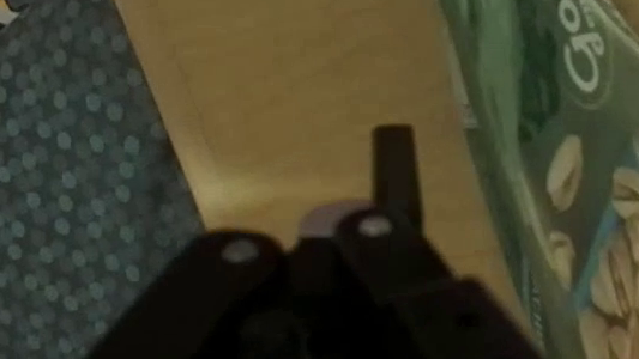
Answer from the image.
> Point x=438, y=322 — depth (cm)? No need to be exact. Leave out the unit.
10
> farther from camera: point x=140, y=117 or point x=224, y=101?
point x=140, y=117
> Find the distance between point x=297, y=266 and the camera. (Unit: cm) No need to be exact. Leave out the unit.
13
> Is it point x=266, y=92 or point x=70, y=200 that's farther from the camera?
point x=70, y=200
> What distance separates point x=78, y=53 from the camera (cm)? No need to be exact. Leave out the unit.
72
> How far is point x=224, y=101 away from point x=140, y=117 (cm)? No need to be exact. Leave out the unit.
37
